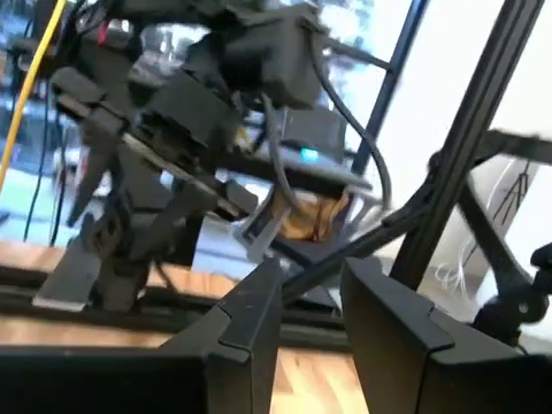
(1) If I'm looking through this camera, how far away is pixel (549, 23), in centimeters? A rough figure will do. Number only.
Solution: 229
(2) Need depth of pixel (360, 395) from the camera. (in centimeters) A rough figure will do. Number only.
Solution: 45
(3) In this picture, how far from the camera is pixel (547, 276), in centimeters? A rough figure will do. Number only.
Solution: 57
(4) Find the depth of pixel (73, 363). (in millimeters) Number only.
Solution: 35
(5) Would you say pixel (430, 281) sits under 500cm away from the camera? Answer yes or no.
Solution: Yes
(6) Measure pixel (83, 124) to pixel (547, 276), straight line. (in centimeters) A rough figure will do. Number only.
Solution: 65
